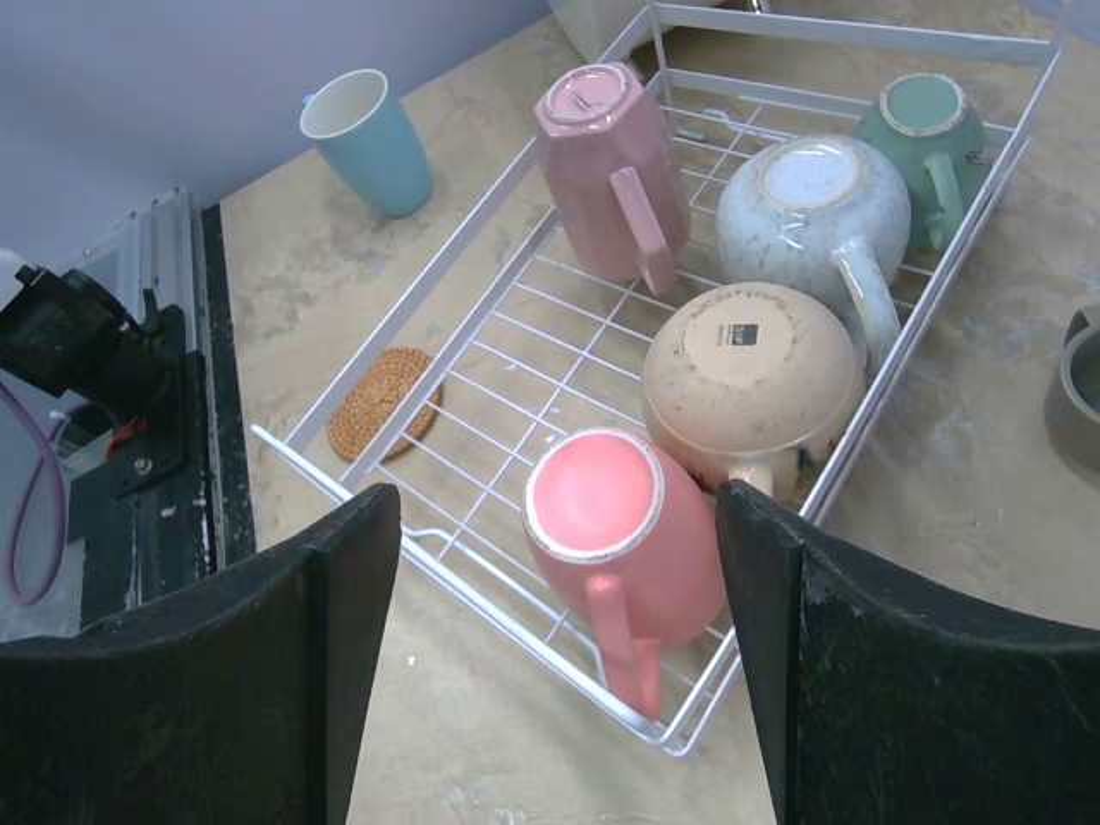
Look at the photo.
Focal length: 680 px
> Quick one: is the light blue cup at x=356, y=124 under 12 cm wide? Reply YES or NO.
YES
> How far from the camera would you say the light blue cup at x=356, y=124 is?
Approximately 53.2 cm.
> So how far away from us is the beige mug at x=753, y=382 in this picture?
That's 27.7 cm.
